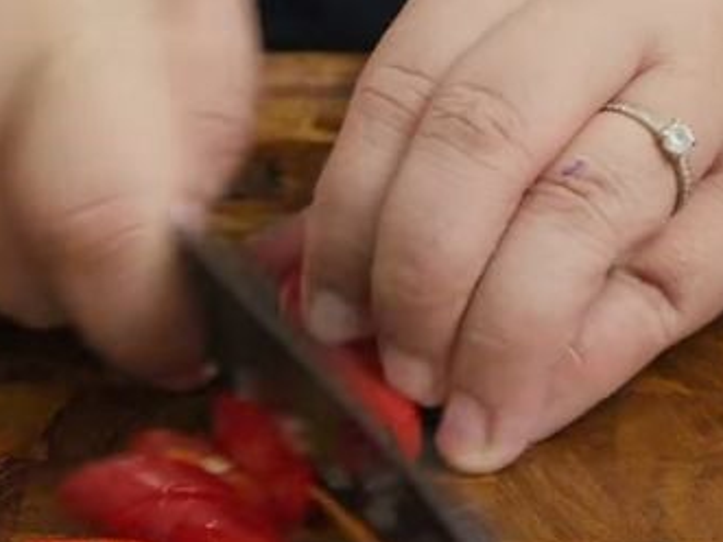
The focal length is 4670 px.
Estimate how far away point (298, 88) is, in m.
0.902
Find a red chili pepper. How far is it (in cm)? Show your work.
Location: (361, 374)
Edges: (280, 274), (422, 453)
Size in the image = √((422 − 280)² + (453 − 274)²) = 228 px
Physical size ≈ 3.9 cm
Distance from the camera = focal length × physical size ÷ size in the image = 4670 × 3.9 ÷ 228 = 79.9 cm
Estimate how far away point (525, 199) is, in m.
0.788
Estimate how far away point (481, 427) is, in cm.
79.1
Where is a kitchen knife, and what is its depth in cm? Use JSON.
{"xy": [361, 451], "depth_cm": 74.6}
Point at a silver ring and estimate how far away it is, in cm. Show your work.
Location: (667, 140)
Edges: (617, 99), (695, 180)
Size in the image = √((695 − 617)² + (180 − 99)²) = 112 px
Physical size ≈ 1.9 cm
Distance from the camera = focal length × physical size ÷ size in the image = 4670 × 1.9 ÷ 112 = 79.2 cm
